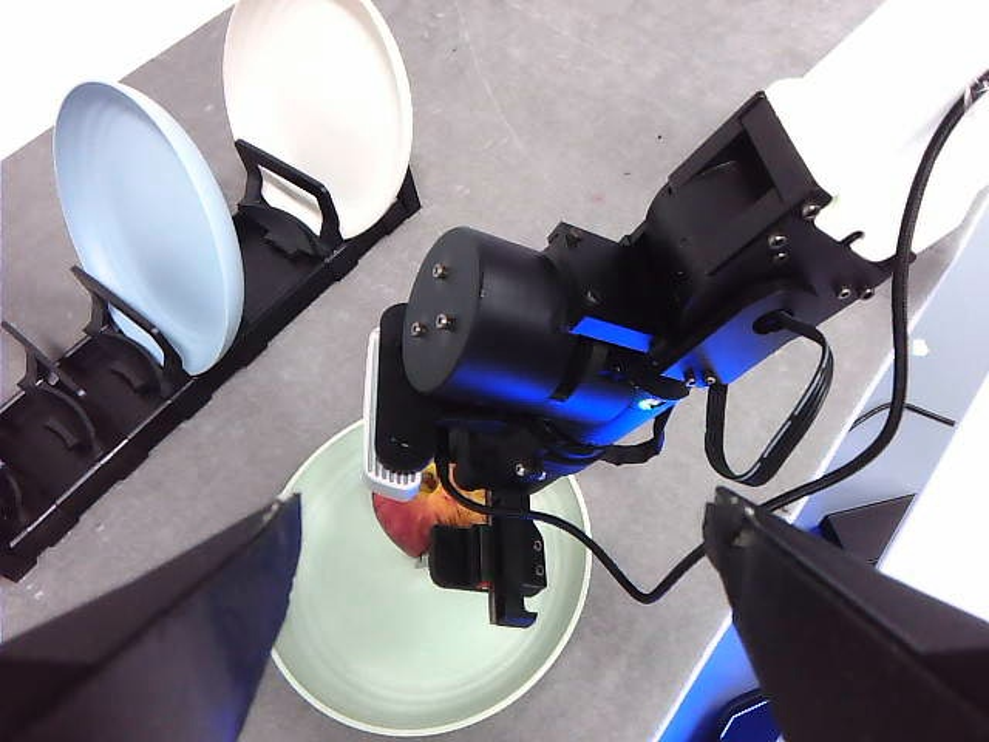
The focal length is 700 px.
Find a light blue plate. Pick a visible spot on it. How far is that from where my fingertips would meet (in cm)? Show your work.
Where the fingertips would meet: at (505, 513), depth ≈ 13.3 cm
Light blue plate: at (147, 240), depth ≈ 50.6 cm
Forward = object depth - fingertip depth = 50.6 - 13.3 = 37.3 cm
Right of the fingertips ≈ -25.7 cm
Down from the fingertips ≈ -12.1 cm
Distance = √(forward² + right² + down²) = √(37.3² + (-25.7)² + (-12.1)²) = 46.9 cm
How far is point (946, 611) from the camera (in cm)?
8.7
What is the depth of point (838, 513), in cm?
116.6
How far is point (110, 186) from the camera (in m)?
0.501
